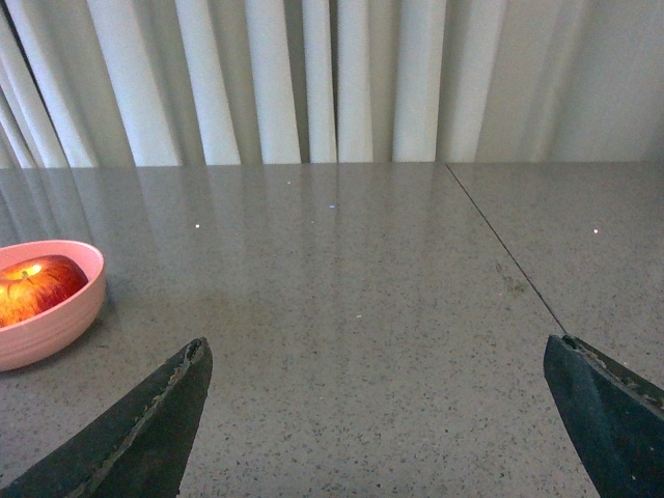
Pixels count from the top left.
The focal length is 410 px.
Query: Left or right of the gripper: the bowl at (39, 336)?
Result: Left
Query: Measure how far the apple is from the gripper's fingertips.
Result: 30.2 cm
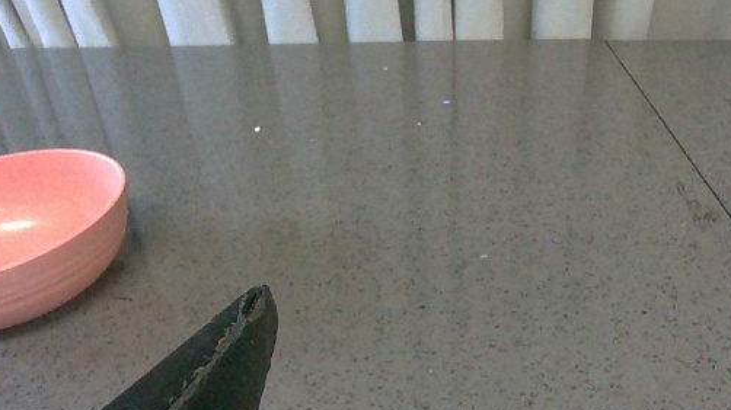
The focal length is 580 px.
Query: Left or right of the gripper: the bowl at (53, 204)?
Result: Left
